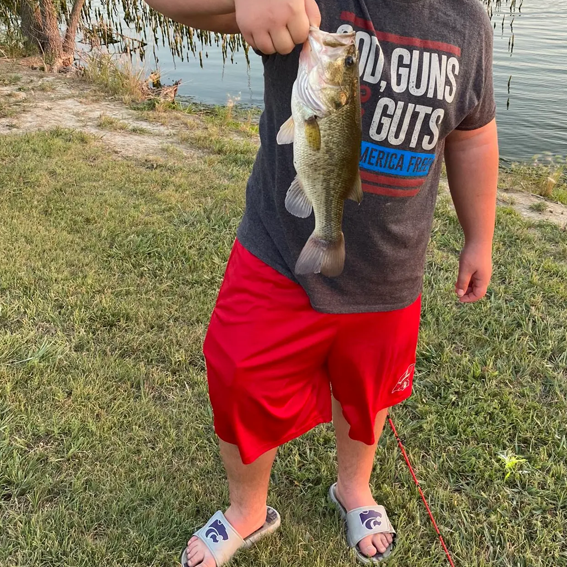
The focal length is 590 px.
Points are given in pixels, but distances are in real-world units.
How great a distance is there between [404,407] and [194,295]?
146 cm

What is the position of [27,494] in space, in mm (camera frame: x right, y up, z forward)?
(-1021, -844, 2359)

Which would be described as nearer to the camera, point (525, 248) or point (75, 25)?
point (525, 248)

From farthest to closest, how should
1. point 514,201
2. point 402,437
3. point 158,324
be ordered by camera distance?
point 514,201 > point 158,324 > point 402,437

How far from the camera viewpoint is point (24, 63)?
956 cm

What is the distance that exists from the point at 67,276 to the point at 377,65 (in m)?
2.72

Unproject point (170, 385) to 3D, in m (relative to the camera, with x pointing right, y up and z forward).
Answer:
(-0.57, -0.52, 2.98)

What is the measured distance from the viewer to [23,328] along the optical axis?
3.24 metres

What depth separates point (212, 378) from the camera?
1.88 m

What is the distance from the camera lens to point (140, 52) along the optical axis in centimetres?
1202

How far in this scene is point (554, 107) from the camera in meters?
9.75

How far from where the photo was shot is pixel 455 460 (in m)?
2.62

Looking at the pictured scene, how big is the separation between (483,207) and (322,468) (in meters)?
1.31

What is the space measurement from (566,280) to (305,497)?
252 centimetres

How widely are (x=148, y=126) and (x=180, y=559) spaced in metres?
5.82

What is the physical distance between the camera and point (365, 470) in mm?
2318

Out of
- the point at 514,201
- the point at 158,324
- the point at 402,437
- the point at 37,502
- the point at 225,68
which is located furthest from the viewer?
the point at 225,68

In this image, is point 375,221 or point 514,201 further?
point 514,201

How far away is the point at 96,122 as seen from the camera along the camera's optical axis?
694 cm

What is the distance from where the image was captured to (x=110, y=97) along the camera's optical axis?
8.26 meters

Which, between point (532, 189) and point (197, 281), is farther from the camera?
point (532, 189)

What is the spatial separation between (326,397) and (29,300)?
219 cm

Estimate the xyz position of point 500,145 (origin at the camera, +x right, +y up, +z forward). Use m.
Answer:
(3.15, 1.99, 8.49)
